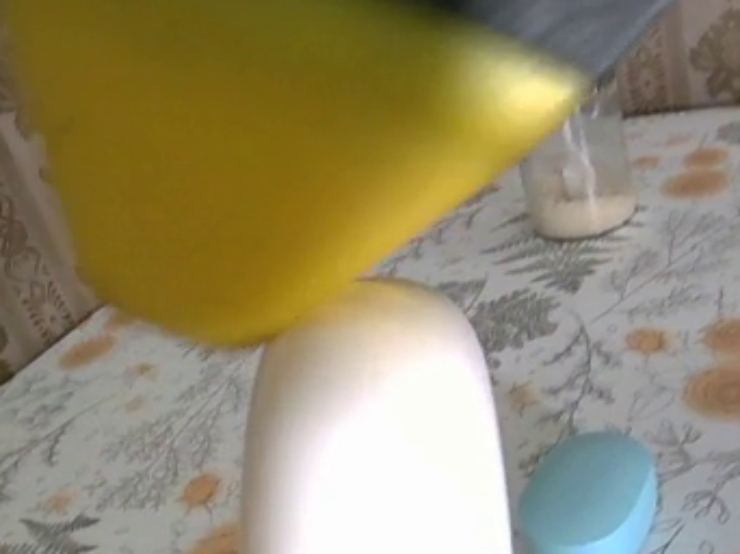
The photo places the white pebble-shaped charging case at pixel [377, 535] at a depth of 2.1 inches.
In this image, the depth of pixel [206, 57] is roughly 1.8 inches.
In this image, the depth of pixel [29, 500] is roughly 16.7 inches.
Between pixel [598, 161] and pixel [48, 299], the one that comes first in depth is pixel [598, 161].
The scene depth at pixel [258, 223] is 2.1 inches.
